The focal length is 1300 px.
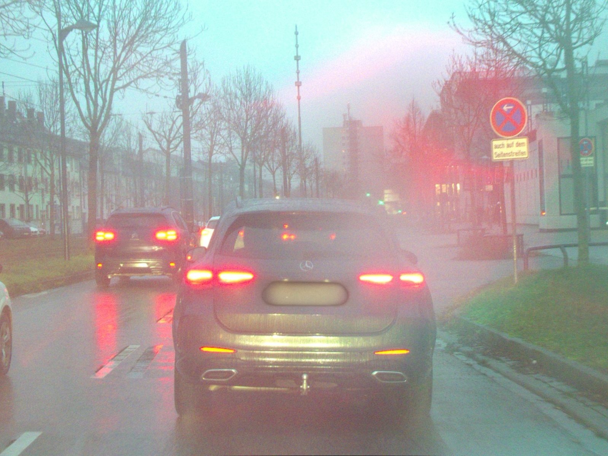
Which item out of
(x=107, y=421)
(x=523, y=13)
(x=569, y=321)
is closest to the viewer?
(x=107, y=421)

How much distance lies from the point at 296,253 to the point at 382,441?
1.31m

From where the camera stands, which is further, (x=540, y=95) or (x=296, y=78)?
(x=540, y=95)

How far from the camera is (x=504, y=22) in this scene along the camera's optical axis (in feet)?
63.2

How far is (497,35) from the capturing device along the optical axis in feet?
63.4

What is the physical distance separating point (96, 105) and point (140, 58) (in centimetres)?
198

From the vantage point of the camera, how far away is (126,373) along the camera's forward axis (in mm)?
8269

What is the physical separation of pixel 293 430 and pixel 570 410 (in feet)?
8.07

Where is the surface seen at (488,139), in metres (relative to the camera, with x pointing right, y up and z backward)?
(2.77, 1.32, -19.52)

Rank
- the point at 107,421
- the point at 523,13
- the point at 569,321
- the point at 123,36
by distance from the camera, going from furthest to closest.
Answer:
1. the point at 123,36
2. the point at 523,13
3. the point at 569,321
4. the point at 107,421

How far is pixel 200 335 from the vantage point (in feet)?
27.6

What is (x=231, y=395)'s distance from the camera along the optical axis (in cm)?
835

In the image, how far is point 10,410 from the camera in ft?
29.9

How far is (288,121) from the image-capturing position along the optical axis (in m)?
8.47

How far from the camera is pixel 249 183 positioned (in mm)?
8376

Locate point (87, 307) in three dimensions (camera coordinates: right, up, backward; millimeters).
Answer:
(-1379, -504, -8322)

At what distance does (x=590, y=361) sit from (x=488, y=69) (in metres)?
8.81

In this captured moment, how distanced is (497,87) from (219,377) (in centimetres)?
1192

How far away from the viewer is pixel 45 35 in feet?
86.4

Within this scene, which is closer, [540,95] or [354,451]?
[354,451]

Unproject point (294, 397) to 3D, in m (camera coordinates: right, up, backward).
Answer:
(-0.06, -1.08, -8.34)

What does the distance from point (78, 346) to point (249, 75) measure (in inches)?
80.6

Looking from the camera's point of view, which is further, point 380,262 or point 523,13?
point 523,13
